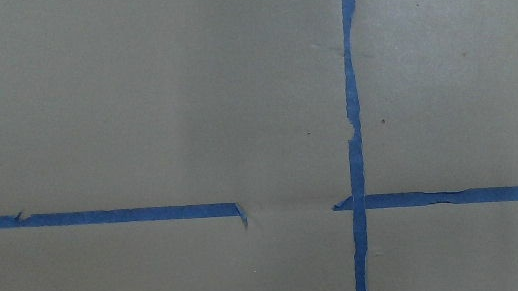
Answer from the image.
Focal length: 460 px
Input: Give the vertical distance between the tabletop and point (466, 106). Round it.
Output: ~0cm
